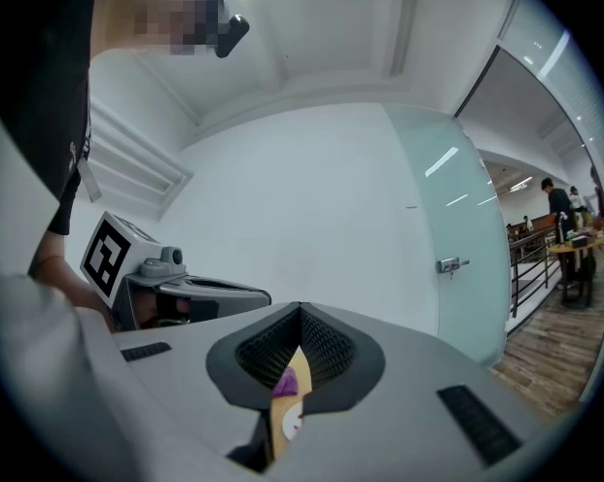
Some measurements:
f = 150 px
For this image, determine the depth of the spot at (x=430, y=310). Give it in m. 0.726 m
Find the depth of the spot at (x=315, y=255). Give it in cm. 89.4 cm
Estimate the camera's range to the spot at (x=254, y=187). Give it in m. 1.020 m
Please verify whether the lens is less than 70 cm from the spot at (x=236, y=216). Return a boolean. false
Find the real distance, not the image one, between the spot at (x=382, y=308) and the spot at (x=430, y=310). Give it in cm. 35.0 cm
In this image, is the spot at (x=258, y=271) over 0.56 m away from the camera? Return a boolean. true
